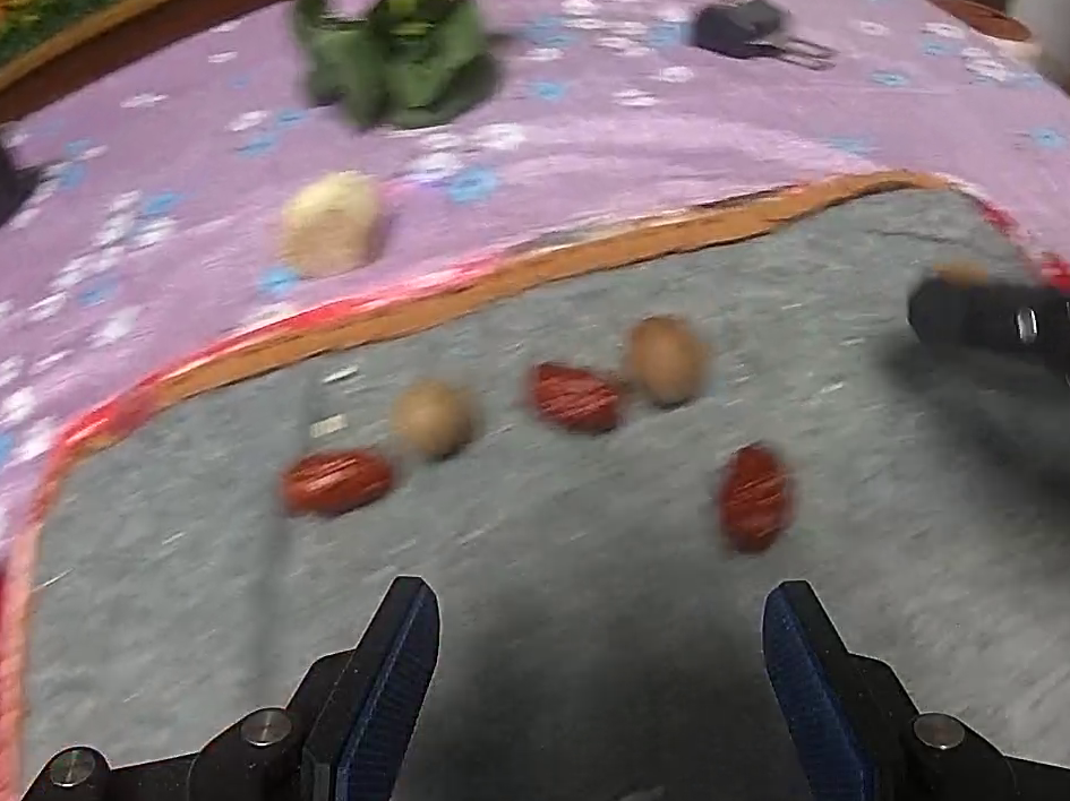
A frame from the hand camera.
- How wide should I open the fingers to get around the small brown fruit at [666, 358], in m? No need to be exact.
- 0.03 metres
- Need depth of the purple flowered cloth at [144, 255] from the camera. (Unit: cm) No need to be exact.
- 29 centimetres
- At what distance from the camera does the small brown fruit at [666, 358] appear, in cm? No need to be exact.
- 19 centimetres
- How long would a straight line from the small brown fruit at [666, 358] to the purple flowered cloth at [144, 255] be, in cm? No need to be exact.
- 28 centimetres
